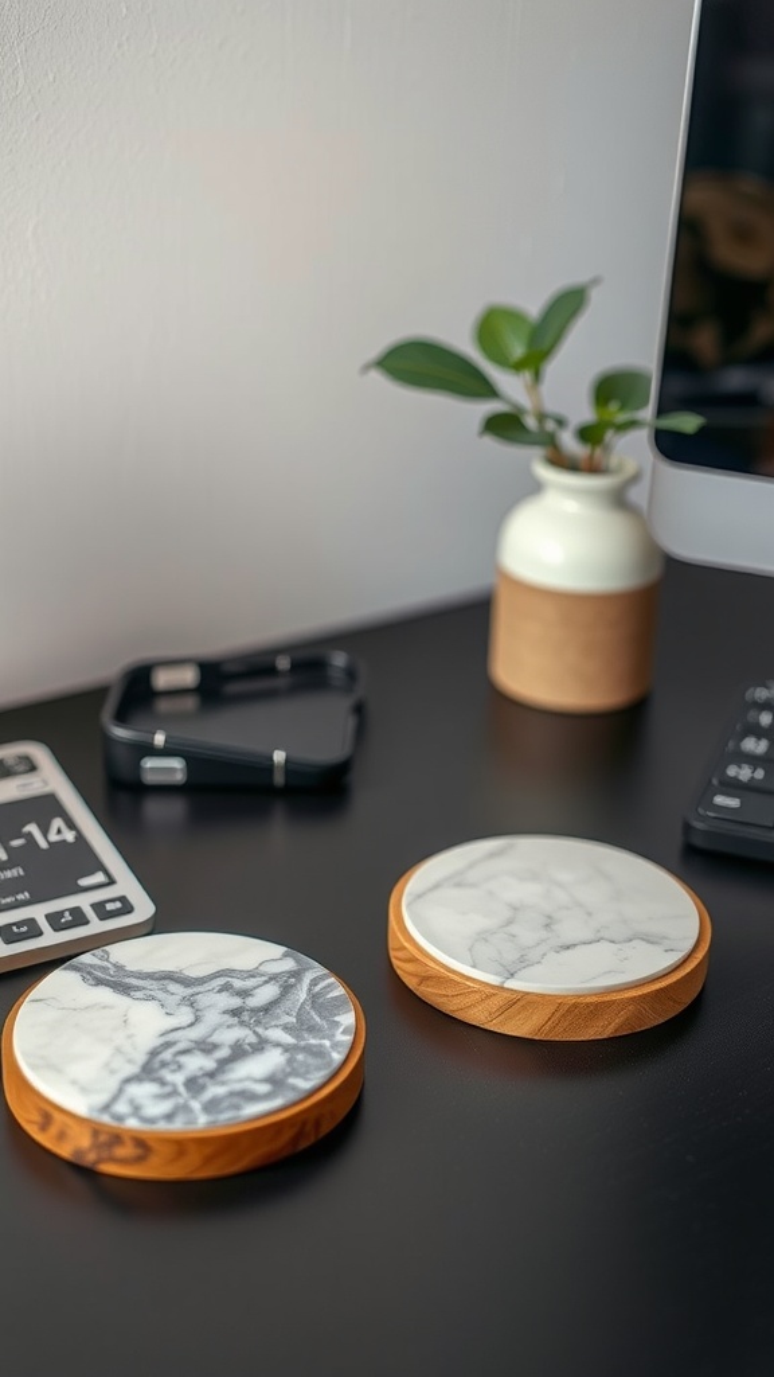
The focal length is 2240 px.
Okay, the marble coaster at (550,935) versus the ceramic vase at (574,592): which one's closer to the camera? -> marble coaster
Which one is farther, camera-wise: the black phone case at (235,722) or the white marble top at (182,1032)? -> black phone case
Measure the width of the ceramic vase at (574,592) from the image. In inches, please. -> 2.5
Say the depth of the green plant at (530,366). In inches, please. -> 33.0
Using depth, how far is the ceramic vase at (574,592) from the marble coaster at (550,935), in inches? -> 7.8
